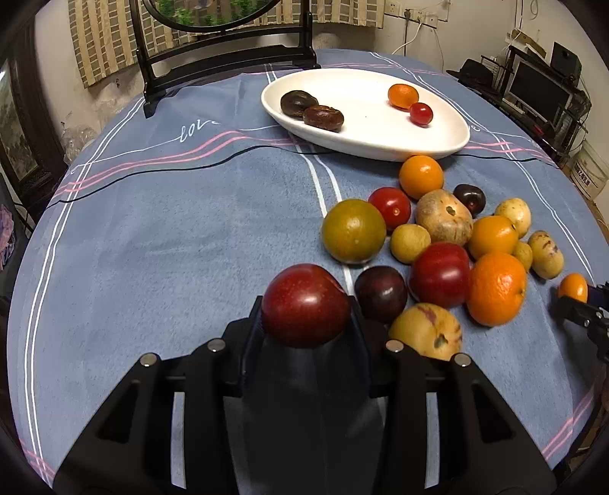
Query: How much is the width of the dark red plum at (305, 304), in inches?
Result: about 1.5 in
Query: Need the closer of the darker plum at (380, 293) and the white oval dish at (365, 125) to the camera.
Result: the darker plum
